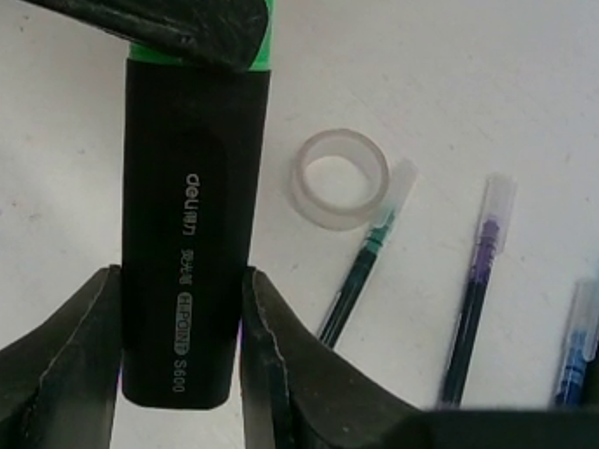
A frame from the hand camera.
[request] Distance of the green-capped marker at (185, 220) relative to the point at (349, 354)?
Options: 441 mm | 221 mm | 312 mm
[reply] 221 mm
[request] Need depth of the green-capped marker at (185, 220) from the camera.
Options: 79 mm | 134 mm | 46 mm | 230 mm
[reply] 134 mm
[request] How much distance separates the camera from the point at (49, 399)?
Options: 77 mm | 183 mm | 118 mm
[reply] 77 mm
[request] In three-dimensional space, how far apart are the point at (580, 390) and the point at (255, 37)?
Options: 1077 mm | 693 mm | 287 mm | 446 mm
[reply] 287 mm
[request] How far off is the point at (255, 37) from whoever took this picture?
Options: 78 mm | 120 mm | 50 mm
[reply] 120 mm
[request] Estimate depth: the point at (279, 91).
Options: 65 mm | 397 mm | 119 mm | 217 mm
[reply] 397 mm
